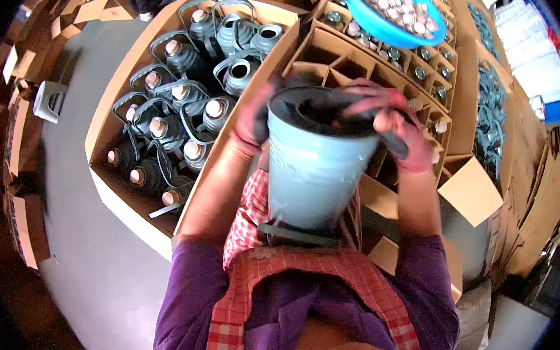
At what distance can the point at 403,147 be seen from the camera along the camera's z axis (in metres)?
0.183

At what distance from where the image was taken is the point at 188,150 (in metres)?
0.481

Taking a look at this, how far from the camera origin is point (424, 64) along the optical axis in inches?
19.86

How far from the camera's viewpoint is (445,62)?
1.613 ft

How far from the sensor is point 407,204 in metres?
0.273

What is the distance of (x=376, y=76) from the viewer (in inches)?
21.58

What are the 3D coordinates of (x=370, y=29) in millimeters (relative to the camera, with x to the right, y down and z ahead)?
(286, -453, 462)

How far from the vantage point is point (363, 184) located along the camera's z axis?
1.975 ft

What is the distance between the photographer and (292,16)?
0.442 meters

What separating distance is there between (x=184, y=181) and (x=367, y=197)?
572 mm

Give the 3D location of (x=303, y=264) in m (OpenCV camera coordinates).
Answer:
(0.029, 0.113, 0.235)

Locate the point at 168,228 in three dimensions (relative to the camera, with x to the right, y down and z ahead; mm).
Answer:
(-281, 137, 441)

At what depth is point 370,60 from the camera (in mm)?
517
